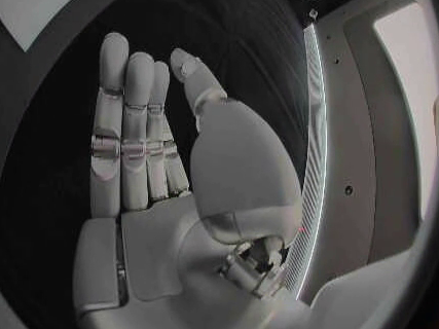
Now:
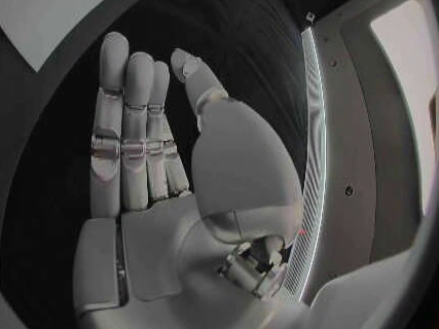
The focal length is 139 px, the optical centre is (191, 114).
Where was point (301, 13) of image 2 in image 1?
[304, 10]
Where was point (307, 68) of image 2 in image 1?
[309, 64]
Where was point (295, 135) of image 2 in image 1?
[296, 131]
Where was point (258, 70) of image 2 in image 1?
[260, 63]
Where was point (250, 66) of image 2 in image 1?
[252, 59]
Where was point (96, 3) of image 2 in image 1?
out of view
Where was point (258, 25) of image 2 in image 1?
[261, 18]
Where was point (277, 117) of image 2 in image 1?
[277, 112]
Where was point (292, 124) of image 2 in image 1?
[292, 120]
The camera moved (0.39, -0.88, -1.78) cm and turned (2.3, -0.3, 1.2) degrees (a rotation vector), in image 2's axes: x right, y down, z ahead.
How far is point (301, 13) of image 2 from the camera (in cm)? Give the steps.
In image 1: (304, 10)
Lens distortion: too large to triangulate
Depth ≈ 179.6 cm
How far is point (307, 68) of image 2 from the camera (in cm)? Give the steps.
In image 1: (309, 64)
Lens distortion: too large to triangulate
Depth ≈ 166.8 cm
